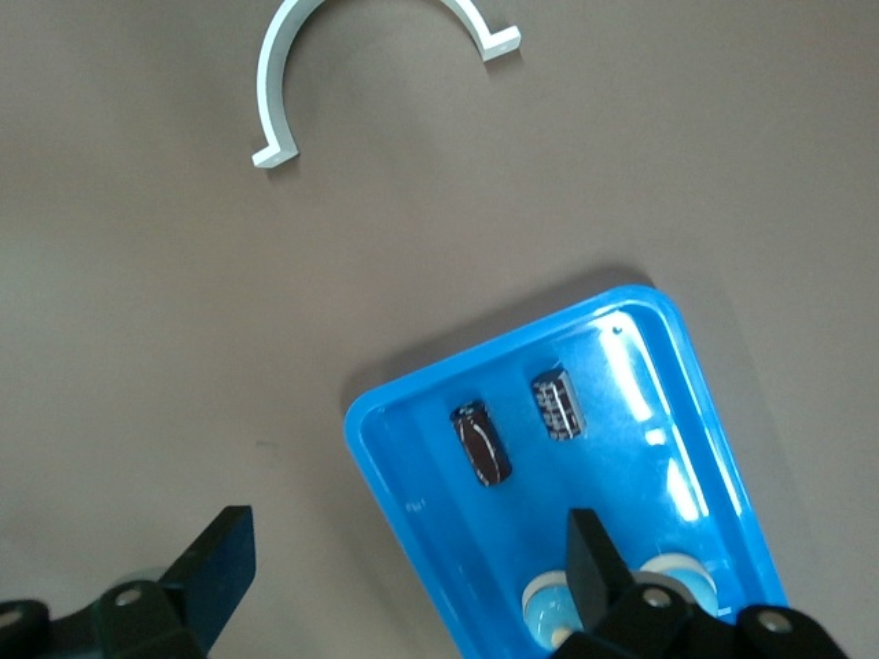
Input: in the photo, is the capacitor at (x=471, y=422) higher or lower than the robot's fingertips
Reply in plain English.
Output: In the photo, the capacitor at (x=471, y=422) appears higher than the robot's fingertips.
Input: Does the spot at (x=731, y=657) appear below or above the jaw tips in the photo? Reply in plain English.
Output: In the photo, the spot at (x=731, y=657) is below the jaw tips.
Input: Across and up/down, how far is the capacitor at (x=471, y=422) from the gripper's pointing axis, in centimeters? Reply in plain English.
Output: You'd move 3.1 centimeters right and 2.5 centimeters down.
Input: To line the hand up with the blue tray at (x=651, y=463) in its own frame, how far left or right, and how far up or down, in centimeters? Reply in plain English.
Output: It's 17.7 centimeters right and 6.3 centimeters down.
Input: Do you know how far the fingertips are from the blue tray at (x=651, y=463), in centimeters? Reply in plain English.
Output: Approximately 31.8 centimeters.
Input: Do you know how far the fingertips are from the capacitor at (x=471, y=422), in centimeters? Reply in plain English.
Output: Approximately 24.2 centimeters.
